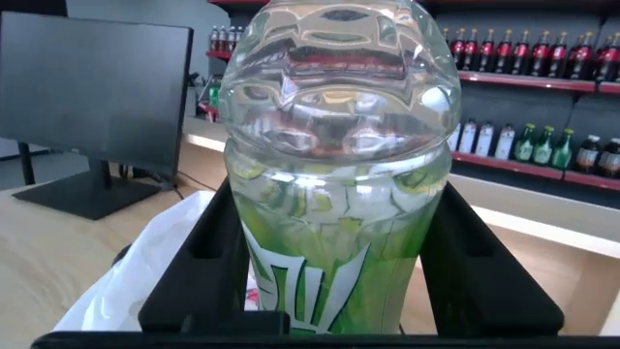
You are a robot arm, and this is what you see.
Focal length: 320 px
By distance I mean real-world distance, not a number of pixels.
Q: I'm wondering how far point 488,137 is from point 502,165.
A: It's about 0.17 m.
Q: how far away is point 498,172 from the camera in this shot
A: Close to 1.73 m.
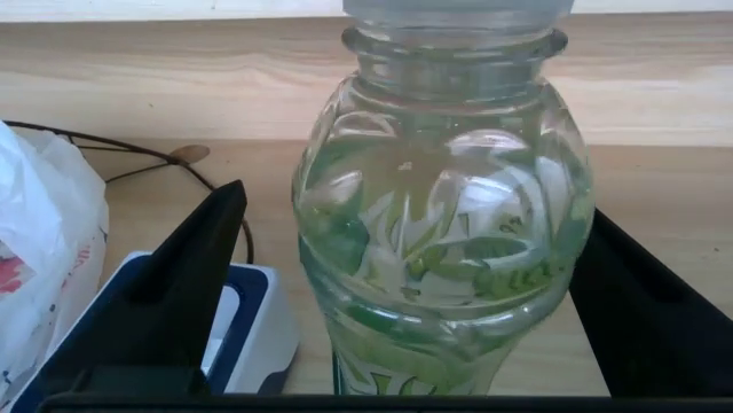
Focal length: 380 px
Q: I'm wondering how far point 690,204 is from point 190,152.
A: It's about 0.51 m.
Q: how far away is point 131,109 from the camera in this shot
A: Close to 0.45 m.
